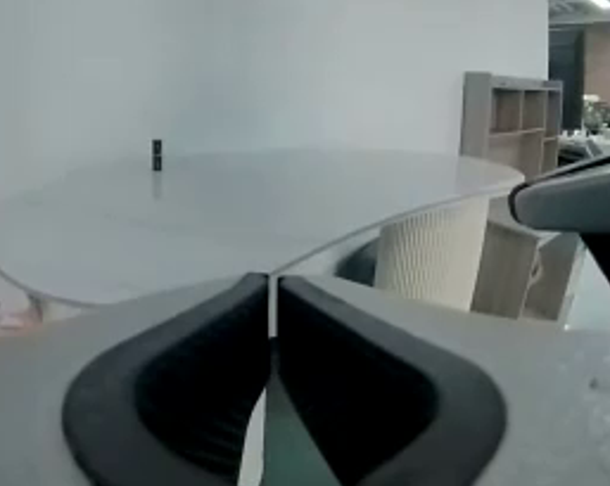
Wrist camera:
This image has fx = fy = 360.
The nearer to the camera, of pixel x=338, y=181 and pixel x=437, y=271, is pixel x=338, y=181.
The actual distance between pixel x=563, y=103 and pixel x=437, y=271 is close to 201.0 cm.
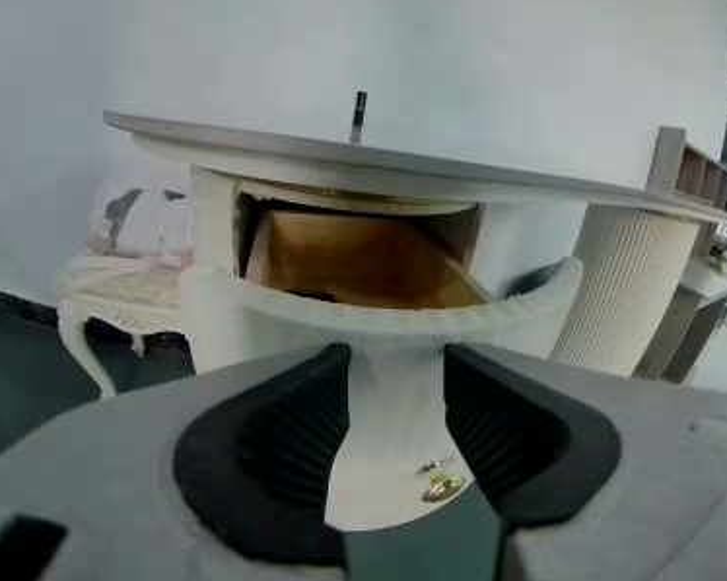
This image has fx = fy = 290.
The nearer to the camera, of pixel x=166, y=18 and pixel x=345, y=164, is pixel x=345, y=164.
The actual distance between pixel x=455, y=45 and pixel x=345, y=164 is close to 73.6 cm.
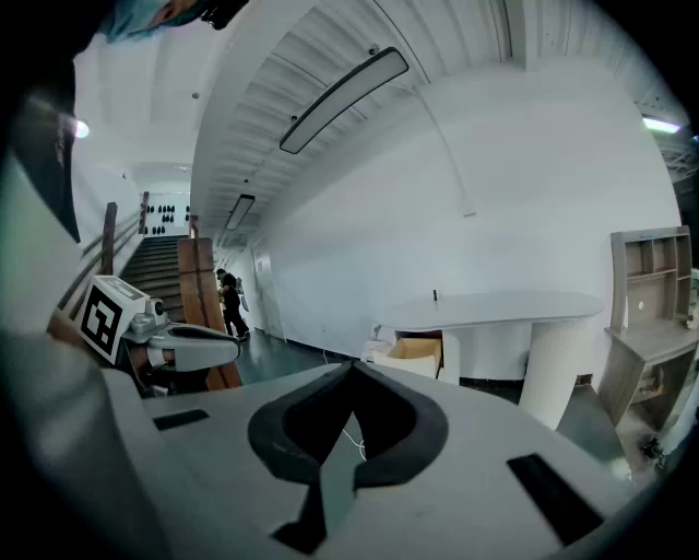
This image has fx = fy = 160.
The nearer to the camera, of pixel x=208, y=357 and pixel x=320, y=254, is pixel x=208, y=357.
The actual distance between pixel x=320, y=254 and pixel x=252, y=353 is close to 225.9 cm.
